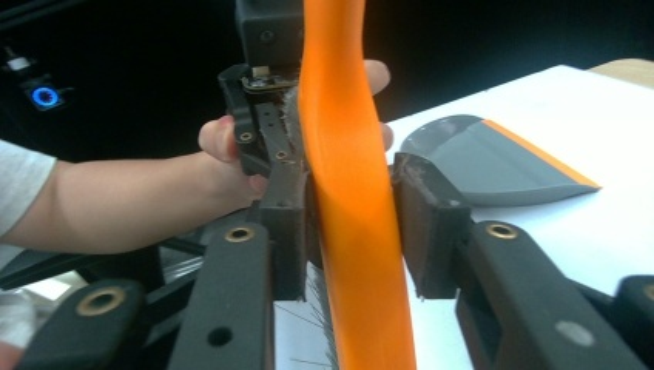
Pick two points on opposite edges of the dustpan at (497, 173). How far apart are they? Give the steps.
Actual size ≈ 17.1 cm
Endpoints: (413, 132), (553, 201)
Apparent size = √((553 - 413)² + (201 - 132)²) = 156 px
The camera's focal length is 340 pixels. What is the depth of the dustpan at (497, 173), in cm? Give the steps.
Distance from the camera = focal length · actual size / apparent size = 340 · 17.1 / 156 = 37.3 cm
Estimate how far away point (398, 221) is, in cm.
9.4
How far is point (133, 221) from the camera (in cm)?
31.8
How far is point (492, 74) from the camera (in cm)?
106.0
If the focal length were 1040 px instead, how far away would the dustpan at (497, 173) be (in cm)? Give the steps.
Distance from the camera = focal length · actual size / apparent size = 1040 · 17.1 / 156 = 114.0 cm
